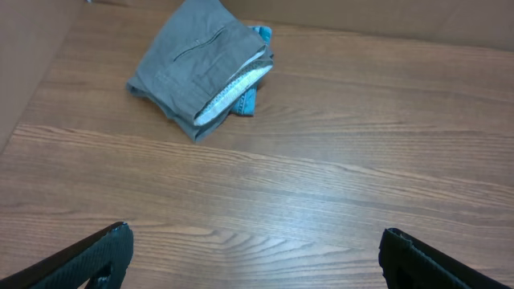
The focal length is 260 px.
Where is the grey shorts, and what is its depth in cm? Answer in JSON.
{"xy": [206, 60], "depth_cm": 50.9}
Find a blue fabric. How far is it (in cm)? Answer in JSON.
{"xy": [243, 108], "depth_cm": 55.7}
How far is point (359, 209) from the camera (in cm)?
50.7
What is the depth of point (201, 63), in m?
0.509
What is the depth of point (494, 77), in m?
0.645
